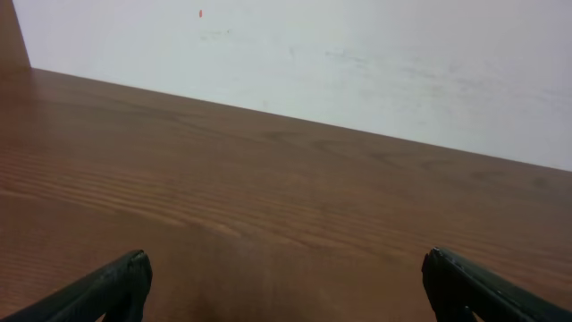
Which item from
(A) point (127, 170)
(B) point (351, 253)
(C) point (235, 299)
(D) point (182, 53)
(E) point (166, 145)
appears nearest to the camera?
(C) point (235, 299)

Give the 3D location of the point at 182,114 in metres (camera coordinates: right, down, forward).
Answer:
(-0.200, -0.090, 0.549)

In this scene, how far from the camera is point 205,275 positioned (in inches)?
10.72

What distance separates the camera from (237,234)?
32.1 cm

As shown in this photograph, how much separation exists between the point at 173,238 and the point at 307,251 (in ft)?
0.47

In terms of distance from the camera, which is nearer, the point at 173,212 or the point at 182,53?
the point at 173,212

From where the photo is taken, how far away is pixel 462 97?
1.875 feet

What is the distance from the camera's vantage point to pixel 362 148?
1.825 ft

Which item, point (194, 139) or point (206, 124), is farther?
point (206, 124)

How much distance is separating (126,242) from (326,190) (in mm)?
258

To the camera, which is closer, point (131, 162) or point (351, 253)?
point (351, 253)

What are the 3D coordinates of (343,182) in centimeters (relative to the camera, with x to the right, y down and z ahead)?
(8.5, 3.3, 44.6)

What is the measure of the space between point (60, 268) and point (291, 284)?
0.679ft

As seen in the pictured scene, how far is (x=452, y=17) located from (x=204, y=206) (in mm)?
520

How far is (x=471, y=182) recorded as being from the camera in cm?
52.2

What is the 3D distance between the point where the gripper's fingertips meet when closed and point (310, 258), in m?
0.23

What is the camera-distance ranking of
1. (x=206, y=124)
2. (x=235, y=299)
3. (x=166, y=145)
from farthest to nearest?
1. (x=206, y=124)
2. (x=166, y=145)
3. (x=235, y=299)

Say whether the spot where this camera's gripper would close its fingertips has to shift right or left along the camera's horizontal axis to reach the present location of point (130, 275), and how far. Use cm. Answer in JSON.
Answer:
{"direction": "left", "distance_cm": 4.4}

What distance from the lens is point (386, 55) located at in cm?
54.3

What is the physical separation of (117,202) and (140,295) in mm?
285

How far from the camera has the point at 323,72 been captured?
0.57 metres

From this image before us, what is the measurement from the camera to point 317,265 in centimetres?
30.4

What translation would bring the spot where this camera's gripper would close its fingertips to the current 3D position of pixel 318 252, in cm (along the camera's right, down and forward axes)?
(3.4, 6.7, 22.5)

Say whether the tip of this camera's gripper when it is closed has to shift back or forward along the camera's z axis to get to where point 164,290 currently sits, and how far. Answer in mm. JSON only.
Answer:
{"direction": "forward", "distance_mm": 157}

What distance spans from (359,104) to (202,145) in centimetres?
32.4

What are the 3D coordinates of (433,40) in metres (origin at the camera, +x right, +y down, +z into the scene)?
(0.266, -0.221, 0.525)

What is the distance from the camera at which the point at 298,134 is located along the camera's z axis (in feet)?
1.84
